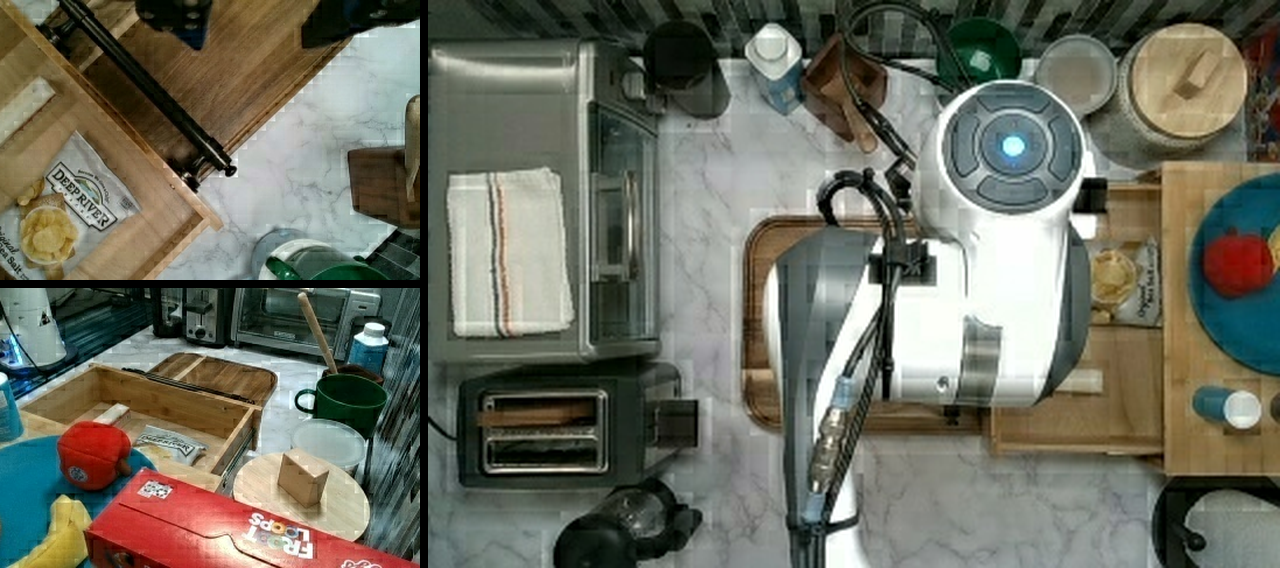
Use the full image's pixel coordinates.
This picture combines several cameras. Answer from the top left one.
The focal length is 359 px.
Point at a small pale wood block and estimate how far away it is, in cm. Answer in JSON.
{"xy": [14, 115], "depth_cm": 44.6}
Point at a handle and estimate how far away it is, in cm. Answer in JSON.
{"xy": [146, 87], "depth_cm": 42.1}
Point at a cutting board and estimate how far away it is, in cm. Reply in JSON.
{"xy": [245, 75], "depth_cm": 49.1}
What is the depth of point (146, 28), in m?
0.497
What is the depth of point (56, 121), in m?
0.477
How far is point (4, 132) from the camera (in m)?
0.446
